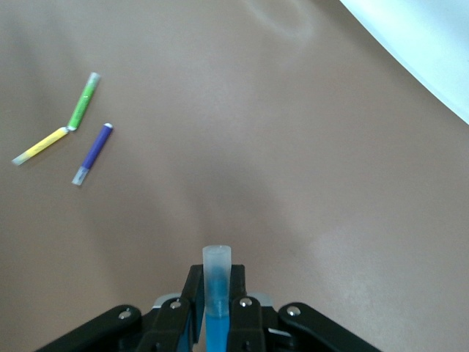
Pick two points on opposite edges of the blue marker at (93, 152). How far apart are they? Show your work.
Actual size ≈ 13.2 cm
Opposite edges: (76, 184), (109, 124)
Apparent size = sqrt((109 - 76)^2 + (184 - 124)^2) = 68 px
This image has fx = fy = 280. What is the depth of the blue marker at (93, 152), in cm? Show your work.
Depth = focal length * actual size / apparent size = 280 * 13.2 / 68 = 54.4 cm
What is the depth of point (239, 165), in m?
0.48
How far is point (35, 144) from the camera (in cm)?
59.8
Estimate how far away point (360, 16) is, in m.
0.50
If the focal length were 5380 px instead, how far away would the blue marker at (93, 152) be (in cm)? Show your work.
Depth = focal length * actual size / apparent size = 5380 * 13.2 / 68 = 1044.4 cm
